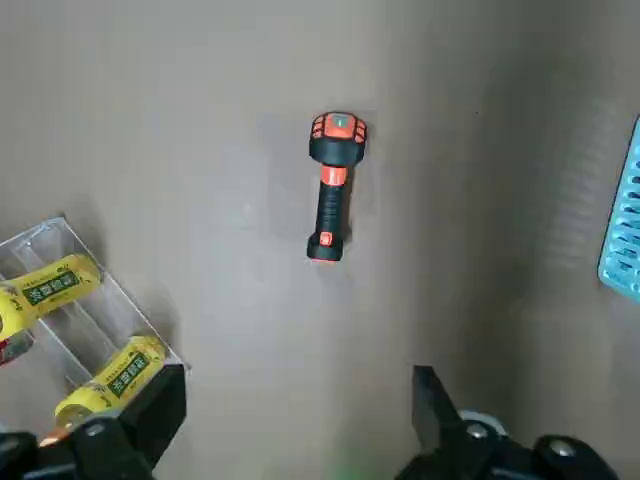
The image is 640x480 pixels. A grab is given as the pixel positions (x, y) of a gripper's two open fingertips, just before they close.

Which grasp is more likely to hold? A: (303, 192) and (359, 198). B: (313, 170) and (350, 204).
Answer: A

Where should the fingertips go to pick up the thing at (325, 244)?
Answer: [[312, 187], [351, 190]]

